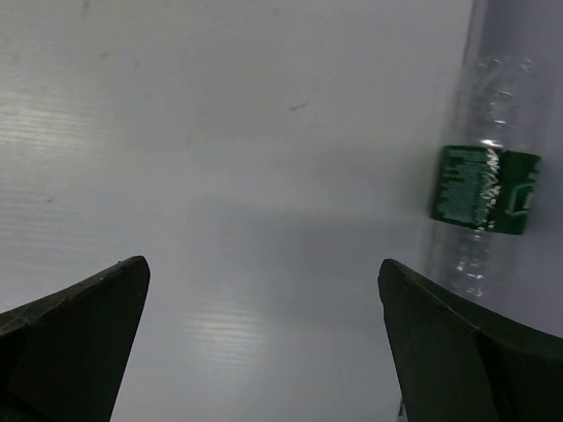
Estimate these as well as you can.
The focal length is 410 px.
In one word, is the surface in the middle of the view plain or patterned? Plain
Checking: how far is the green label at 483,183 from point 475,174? 0.7 cm
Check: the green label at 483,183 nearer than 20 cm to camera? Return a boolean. False
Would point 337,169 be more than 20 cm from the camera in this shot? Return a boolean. True
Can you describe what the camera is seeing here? The view is dim and looks onto a smooth, pale grey surface with soft reflections on it. A clear plastic bottle with a dark green label lies near the right edge. Two dark gripper fingers reach in from the lower corners.
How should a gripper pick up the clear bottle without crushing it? Close gently around its middle, since thin plastic can dent if squeezed hard.
